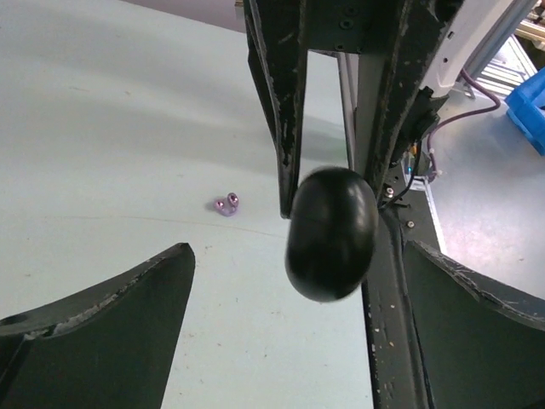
Please give distance of the point at (438, 262) from the point at (328, 164).
a. 0.186 metres
b. 0.441 metres
c. 0.286 metres
Answer:
b
Is the point at (185, 377) or is the point at (236, 117) the farther one from the camera?
a. the point at (185, 377)
b. the point at (236, 117)
Answer:
b
Work out how far the point at (524, 83) is from the camera's viewpoint.
a. 1.251 metres
b. 0.224 metres
c. 0.398 metres
d. 0.705 metres
Answer:
d
what is distance of the point at (331, 348) to the camera
a. 1.307 metres
b. 0.382 metres
c. 2.417 metres
d. 0.707 metres
Answer:
b
Work out whether the point at (438, 262) or the point at (407, 327) is the more distant one.
a. the point at (438, 262)
b. the point at (407, 327)
Answer:
b
What's the camera's distance to the point at (328, 164)?
a. 0.319 metres
b. 0.188 metres
c. 0.542 metres
Answer:
c
